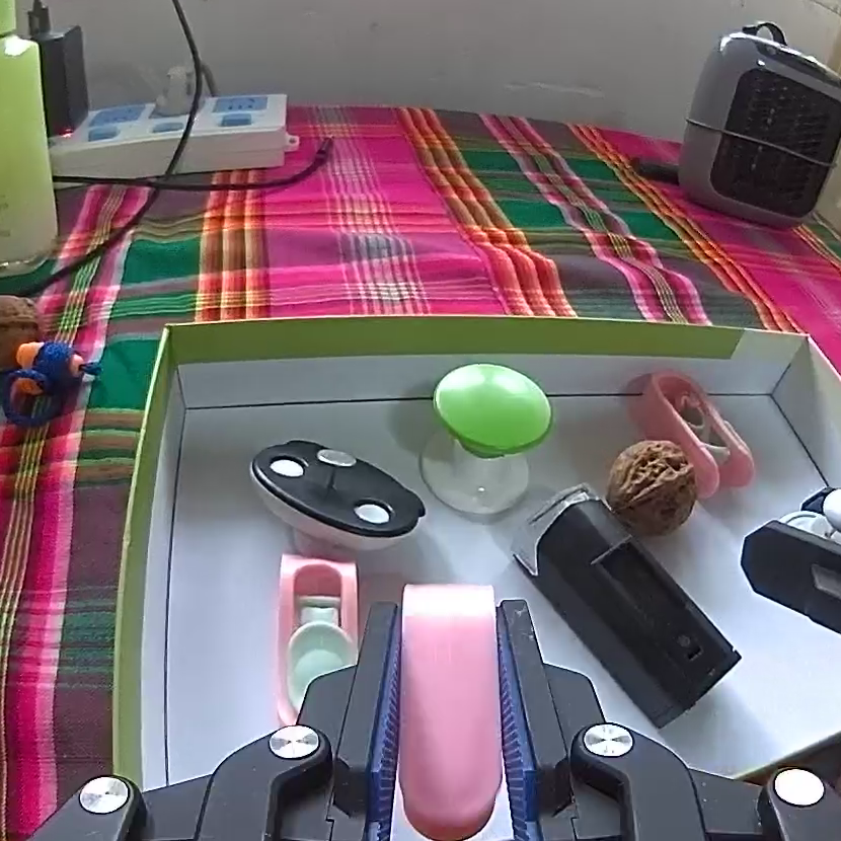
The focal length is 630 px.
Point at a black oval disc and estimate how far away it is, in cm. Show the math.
Location: (335, 483)
Edges: (249, 468), (419, 523)
Span in pixels = sqrt((419 - 249)^2 + (523 - 468)^2) = 179 px
Actual span: about 4.6 cm
Distance = focal length * actual span / span in pixels = 630 * 4.6 / 179 = 16.2 cm
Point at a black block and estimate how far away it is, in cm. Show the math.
Location: (624, 605)
Edges: (580, 641), (662, 568)
Span in pixels = sqrt((662 - 580)^2 + (641 - 568)^2) = 110 px
Actual span: about 2.8 cm
Distance = focal length * actual span / span in pixels = 630 * 2.8 / 110 = 16.0 cm
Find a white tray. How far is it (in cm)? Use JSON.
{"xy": [447, 336], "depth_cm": 19.3}
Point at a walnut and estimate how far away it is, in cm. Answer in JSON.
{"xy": [6, 331], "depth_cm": 17.9}
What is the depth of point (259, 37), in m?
0.41
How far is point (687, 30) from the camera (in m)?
0.48
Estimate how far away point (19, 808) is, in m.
0.11
